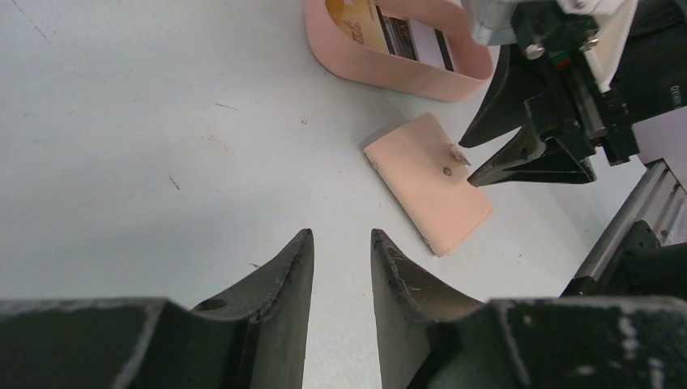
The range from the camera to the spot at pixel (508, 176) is 24.8 cm.
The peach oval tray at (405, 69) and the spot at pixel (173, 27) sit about 17.9 cm from each other.
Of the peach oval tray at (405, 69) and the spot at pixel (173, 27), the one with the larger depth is the peach oval tray at (405, 69).
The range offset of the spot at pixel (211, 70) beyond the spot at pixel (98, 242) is 6.8 cm.
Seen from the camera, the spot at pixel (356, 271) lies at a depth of 24.2 cm.
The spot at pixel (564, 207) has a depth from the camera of 39.3 cm.
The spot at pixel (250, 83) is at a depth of 25.9 cm.
